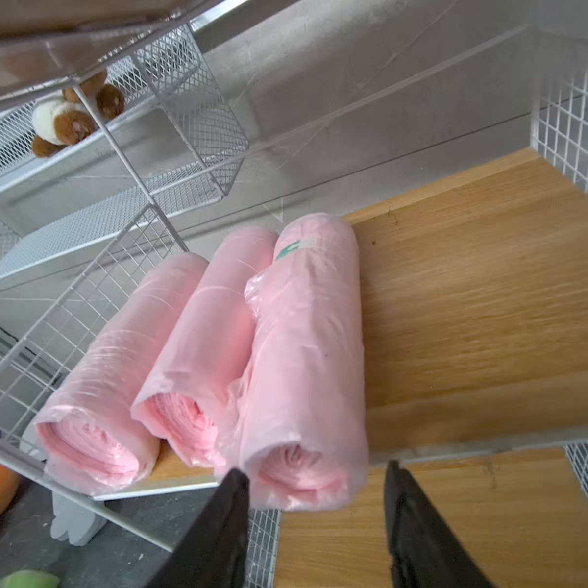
For the gripper to line up with the outermost pink roll at (306, 327), what vertical move in the gripper's own frame is needed?
1) down: 2.0 cm 2) up: 2.0 cm
2

Give the lateral move that would center the gripper on the outermost pink roll at (306, 327).
Left: 0.7 cm.

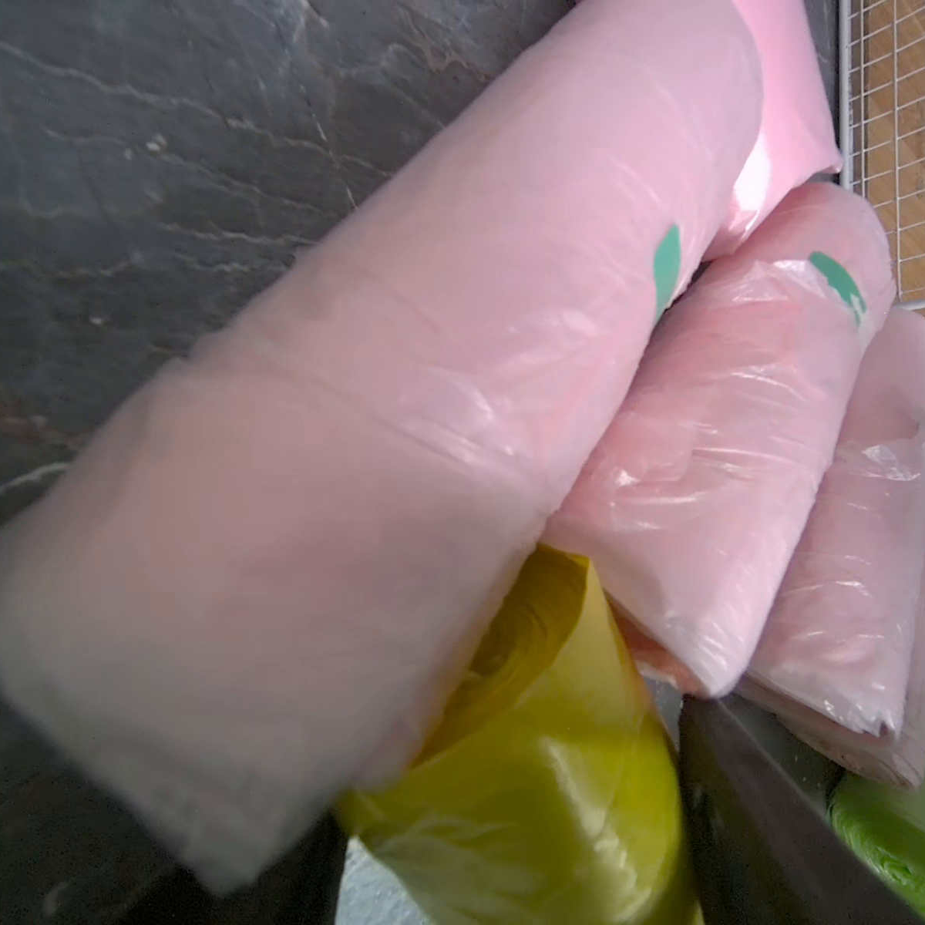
For the gripper to line up with the pink rolls at (422, 385), what vertical move in the gripper's own frame is needed?
1) down: 6.6 cm 2) up: 6.6 cm
2

Give the lateral move that would center the gripper on the pink rolls at (422, 385).
Left: 1.2 cm.

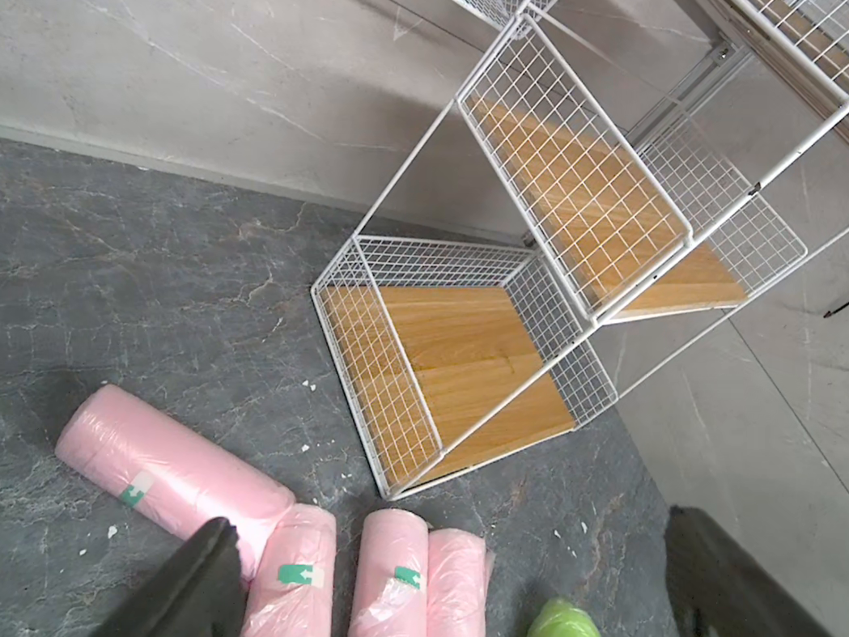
For the gripper to line up with the pink rolls at (379, 626), what vertical move in the gripper's own frame is needed?
1) down: 26.3 cm 2) up: 26.3 cm
1

Give the lateral move that would center the gripper on the pink rolls at (379, 626).
1) right: 4.8 cm 2) left: 4.8 cm
2

